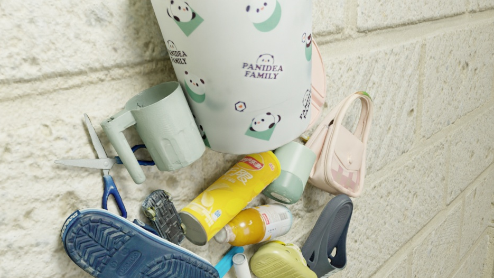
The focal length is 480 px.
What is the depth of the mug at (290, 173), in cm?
96.8
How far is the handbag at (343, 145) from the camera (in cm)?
107.8
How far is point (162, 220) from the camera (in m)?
0.74
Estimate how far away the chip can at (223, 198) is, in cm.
84.2
